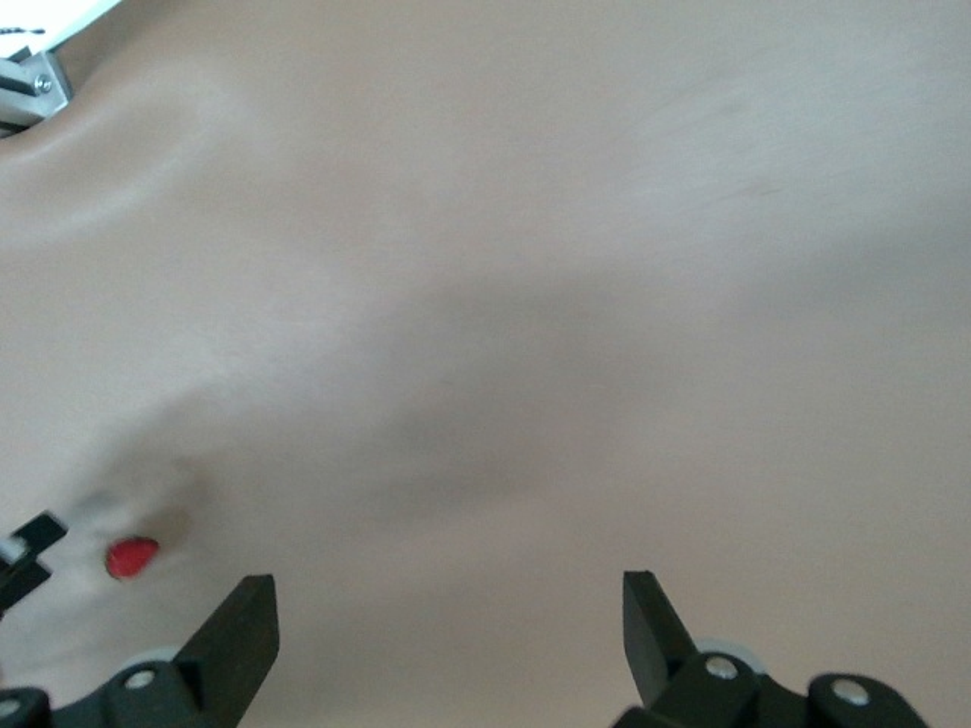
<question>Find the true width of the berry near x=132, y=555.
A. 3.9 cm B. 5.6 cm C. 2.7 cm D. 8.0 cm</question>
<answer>A</answer>
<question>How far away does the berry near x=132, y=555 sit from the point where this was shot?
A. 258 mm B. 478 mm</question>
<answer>B</answer>
